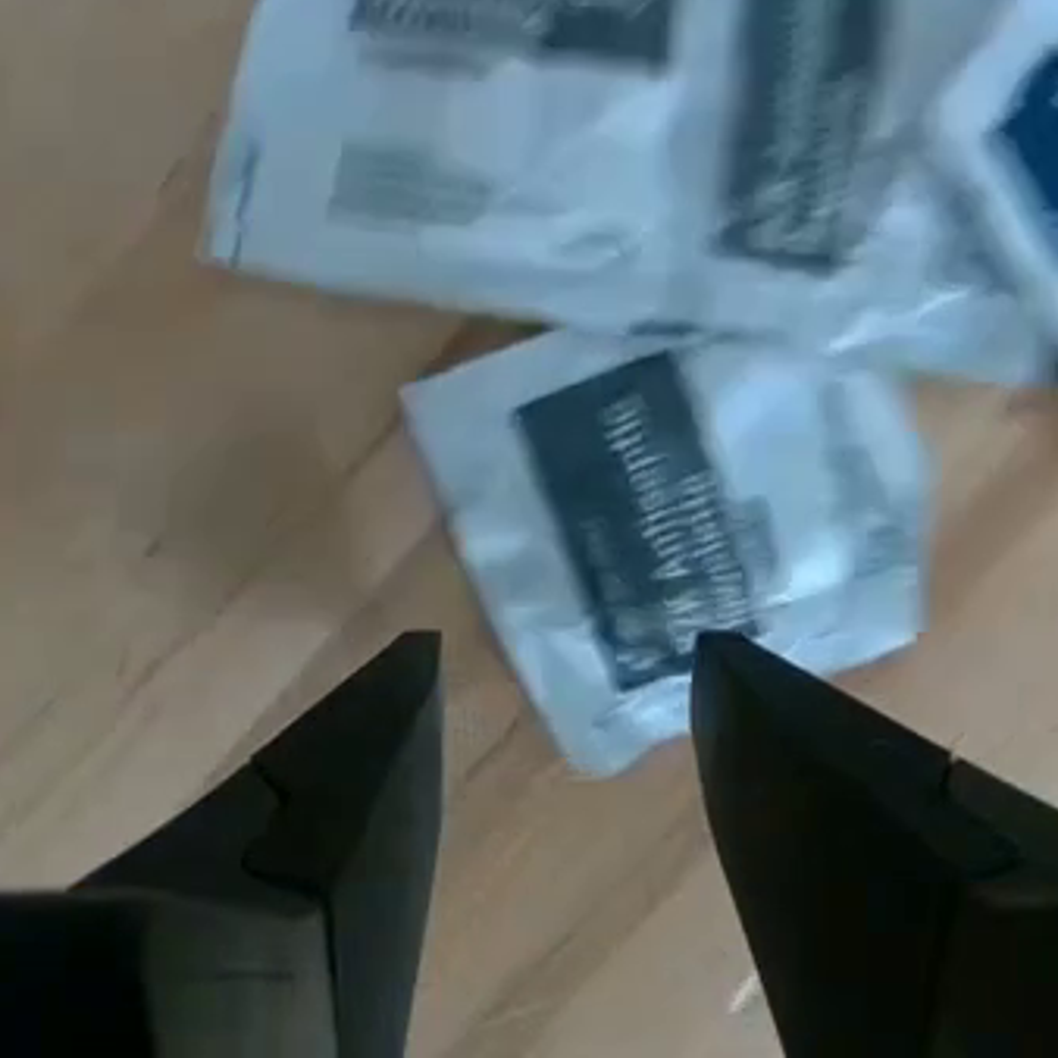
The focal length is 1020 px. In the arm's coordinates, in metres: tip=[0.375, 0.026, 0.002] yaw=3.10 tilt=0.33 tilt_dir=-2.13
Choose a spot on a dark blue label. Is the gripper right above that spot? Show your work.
Dark blue label: pixel (671, 527)
Spot straight below the gripper: (563, 647)
Error right in the picture ≈ 0.012 m
Error up in the picture ≈ 0.015 m
Picture right, in the arm's axes = (cos(yaw), sin(yaw)) = (cos(3.10), sin(3.10)) = (-0.999, 0.042)
Picture up, in the arm's axes = (-sin(yaw), cos(yaw)) = (-0.042, -0.999)
Move = error right × picture right + error up × picture up = 0.012 × (-0.999, 0.042) + 0.015 × (-0.042, -0.999) = (-0.013, -0.014) m
Goal = tip + move = (0.375, 0.026) + (-0.013, -0.014) = (0.362, 0.012) m
Length of the move = √((-0.013)² + (-0.014)²) = 0.019 m
Lined up (within 0.02 m)? 0.019 < 0.02, so yes
